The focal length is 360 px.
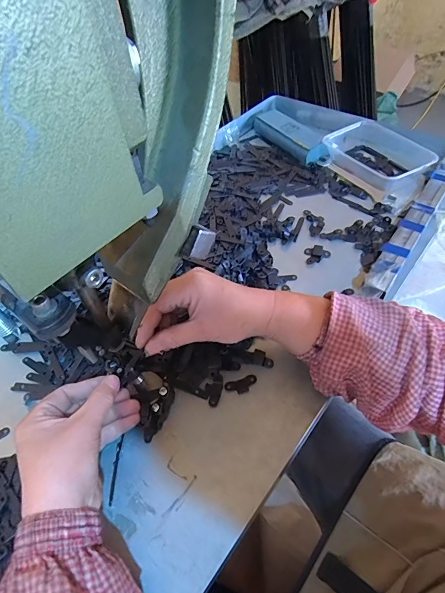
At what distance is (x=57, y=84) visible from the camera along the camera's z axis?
0.439 ft

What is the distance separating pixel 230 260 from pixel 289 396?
189mm

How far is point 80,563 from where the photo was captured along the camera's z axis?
0.233 m

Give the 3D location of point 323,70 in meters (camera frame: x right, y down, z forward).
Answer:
(0.392, -0.877, 1.384)

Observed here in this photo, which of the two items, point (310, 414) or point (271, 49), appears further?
point (271, 49)

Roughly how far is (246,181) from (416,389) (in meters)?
0.412

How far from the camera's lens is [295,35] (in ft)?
4.189

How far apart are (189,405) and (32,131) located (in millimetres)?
295

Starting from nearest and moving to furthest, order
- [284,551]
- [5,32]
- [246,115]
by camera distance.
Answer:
[5,32]
[284,551]
[246,115]

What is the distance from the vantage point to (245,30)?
122.3 cm

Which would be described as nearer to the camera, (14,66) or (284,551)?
(14,66)

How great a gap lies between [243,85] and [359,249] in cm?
140.5

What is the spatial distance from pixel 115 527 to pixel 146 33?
14.14 inches

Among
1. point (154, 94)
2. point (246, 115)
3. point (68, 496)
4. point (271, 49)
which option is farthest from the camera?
point (271, 49)

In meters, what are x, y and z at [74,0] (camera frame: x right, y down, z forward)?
(-0.052, -0.103, 0.125)

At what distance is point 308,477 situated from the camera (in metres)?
0.556

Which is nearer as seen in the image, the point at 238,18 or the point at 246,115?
the point at 246,115

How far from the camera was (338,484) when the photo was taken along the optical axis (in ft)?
1.628

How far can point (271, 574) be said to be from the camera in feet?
2.165

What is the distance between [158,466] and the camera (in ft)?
1.099

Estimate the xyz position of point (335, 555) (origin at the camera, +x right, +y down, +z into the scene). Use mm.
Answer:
(149, 341, 469)

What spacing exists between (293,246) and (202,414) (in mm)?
266

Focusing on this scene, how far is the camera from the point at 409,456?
1.616 ft
